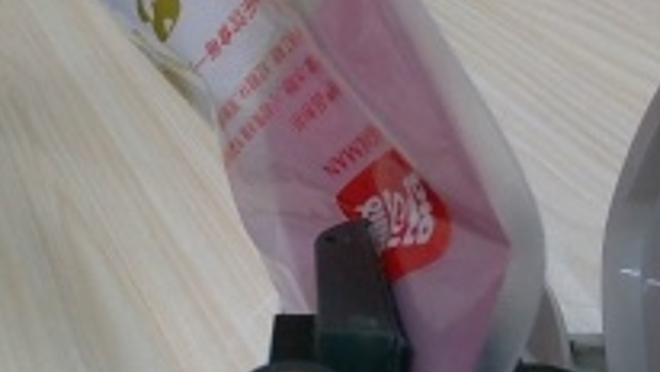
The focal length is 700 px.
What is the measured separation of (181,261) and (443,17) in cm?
20.7

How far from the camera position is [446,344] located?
0.077 m

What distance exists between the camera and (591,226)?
12.17 inches

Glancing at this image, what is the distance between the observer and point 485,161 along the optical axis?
0.076m

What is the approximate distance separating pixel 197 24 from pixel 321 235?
0.074 m

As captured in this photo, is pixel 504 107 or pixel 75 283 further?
pixel 504 107

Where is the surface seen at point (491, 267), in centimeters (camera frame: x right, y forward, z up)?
(1.8, 7.6, -0.9)

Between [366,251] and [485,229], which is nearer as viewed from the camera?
[485,229]

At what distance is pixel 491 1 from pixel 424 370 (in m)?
0.366

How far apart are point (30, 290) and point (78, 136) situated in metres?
0.099

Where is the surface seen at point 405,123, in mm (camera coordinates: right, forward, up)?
(10, 93, 8)

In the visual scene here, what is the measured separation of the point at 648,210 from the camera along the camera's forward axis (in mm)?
157

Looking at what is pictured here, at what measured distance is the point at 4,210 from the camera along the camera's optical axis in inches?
14.37

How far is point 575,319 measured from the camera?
0.926ft

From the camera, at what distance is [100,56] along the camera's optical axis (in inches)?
17.06

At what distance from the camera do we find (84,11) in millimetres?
466

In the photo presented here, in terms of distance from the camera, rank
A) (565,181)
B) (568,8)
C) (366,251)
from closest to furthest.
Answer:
(366,251) < (565,181) < (568,8)

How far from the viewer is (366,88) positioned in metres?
0.100

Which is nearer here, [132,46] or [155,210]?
[155,210]

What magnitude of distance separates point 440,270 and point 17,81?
16.12 inches

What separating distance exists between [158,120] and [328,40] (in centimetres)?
29.9

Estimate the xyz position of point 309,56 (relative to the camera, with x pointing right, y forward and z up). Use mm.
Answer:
(-4, 120, 22)

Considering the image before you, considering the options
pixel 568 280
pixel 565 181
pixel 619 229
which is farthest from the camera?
pixel 565 181
